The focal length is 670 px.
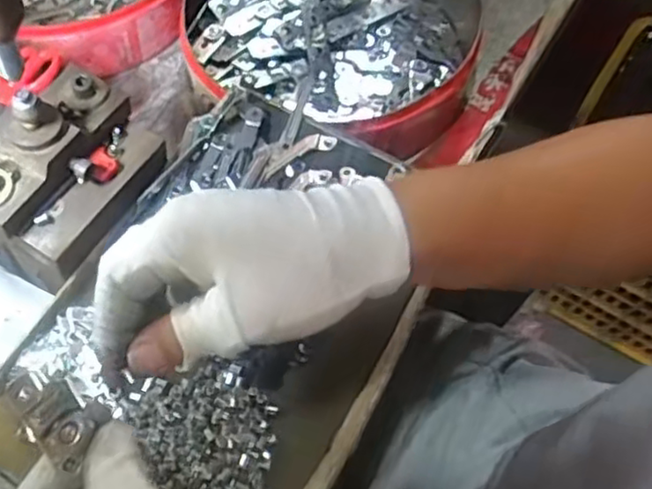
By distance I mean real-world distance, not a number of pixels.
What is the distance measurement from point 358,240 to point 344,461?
0.15 metres

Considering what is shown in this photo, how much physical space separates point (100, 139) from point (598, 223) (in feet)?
0.94

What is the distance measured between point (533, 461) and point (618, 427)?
0.216 ft

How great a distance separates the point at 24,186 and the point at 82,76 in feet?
0.27

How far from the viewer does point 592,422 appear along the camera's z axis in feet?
1.11

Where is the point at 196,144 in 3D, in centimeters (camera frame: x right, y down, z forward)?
(-9.0, -6.8, 45.6)

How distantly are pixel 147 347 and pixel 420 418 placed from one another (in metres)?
0.34

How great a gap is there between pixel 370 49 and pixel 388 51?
0.01 meters

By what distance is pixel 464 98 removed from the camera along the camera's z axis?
0.62 metres

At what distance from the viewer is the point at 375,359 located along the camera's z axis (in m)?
0.41

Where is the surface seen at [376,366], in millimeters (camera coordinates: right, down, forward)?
(27, 73, 404)

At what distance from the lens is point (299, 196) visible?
0.28 meters

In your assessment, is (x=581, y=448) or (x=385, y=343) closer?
(x=581, y=448)

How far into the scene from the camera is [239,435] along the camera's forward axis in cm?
36.4

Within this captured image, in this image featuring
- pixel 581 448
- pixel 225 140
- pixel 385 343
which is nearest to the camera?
pixel 581 448

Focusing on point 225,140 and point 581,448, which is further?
point 225,140

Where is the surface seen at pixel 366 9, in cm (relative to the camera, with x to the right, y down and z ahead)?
(3.1, -21.1, 64.1)

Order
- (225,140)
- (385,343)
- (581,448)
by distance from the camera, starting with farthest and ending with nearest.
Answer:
1. (225,140)
2. (385,343)
3. (581,448)

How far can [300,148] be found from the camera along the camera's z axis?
47.2cm

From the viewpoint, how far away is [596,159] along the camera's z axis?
14.05 inches

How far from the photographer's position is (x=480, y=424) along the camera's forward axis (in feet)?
1.76

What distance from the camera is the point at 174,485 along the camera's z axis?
1.111 ft
